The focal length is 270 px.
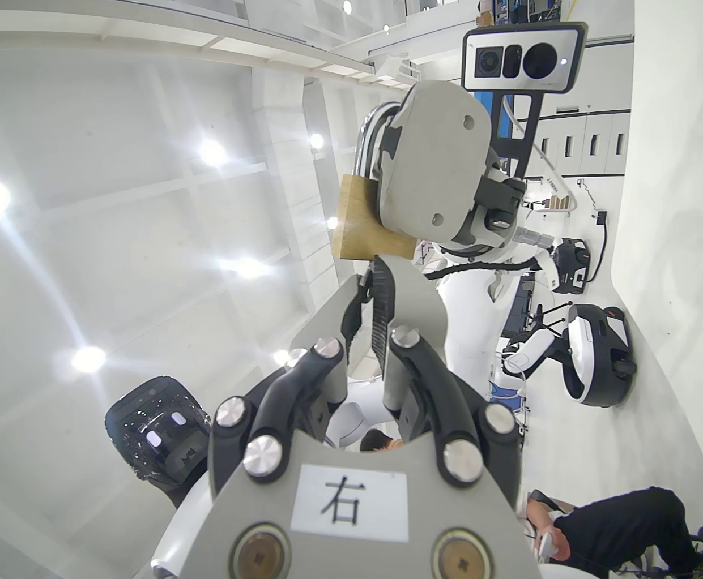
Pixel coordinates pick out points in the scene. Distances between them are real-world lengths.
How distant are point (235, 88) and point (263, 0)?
1298 mm

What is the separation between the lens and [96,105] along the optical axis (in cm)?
249.2

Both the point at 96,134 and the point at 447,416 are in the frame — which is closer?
the point at 447,416

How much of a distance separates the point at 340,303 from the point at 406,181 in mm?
54

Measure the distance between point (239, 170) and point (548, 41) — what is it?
169.65 inches

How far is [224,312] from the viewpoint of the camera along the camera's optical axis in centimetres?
400.1

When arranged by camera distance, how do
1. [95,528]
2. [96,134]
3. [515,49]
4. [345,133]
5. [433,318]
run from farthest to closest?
1. [345,133]
2. [95,528]
3. [96,134]
4. [515,49]
5. [433,318]

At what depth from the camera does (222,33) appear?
280.3cm

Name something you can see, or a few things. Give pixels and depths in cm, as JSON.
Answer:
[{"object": "lock", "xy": [354, 226], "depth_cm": 11.6}]

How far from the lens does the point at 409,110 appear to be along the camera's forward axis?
0.09 metres

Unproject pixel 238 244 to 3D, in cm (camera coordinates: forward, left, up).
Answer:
(397.1, 165.8, 66.4)

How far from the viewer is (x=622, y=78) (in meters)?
1.25

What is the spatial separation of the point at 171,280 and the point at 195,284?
0.29 metres

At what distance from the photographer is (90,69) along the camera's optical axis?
2.37m

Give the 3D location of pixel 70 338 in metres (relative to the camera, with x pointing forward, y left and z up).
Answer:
(2.720, 3.016, -0.534)

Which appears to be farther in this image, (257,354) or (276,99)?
(257,354)

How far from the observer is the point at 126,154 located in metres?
2.79

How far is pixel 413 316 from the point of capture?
0.348 feet
